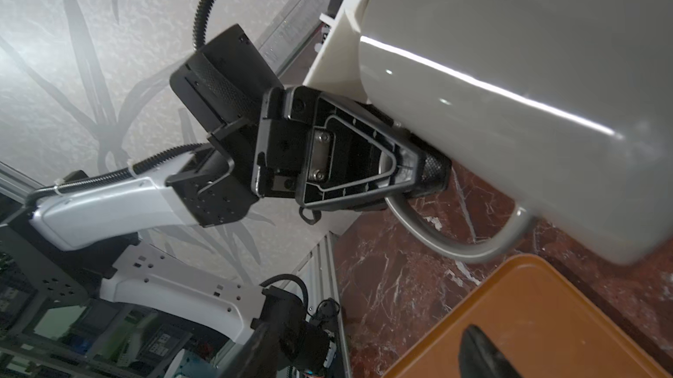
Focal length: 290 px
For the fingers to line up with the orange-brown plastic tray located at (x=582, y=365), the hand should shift 0.188 metres to the right.
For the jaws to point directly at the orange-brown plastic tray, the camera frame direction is down.
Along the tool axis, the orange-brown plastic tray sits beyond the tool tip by 0.089 metres.
